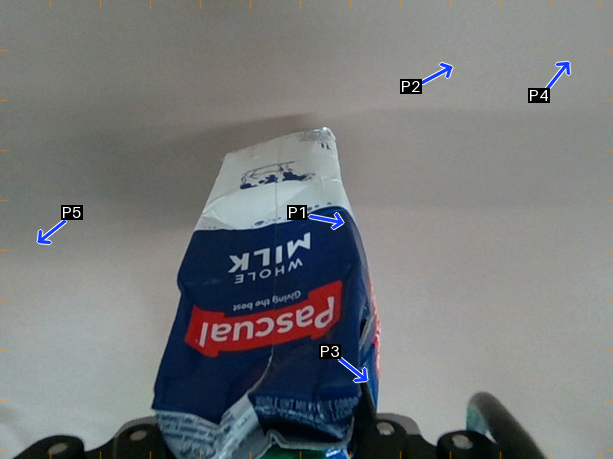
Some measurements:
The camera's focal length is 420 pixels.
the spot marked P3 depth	119 mm
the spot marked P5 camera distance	386 mm
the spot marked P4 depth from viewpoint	297 mm
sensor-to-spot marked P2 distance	298 mm
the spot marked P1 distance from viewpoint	164 mm
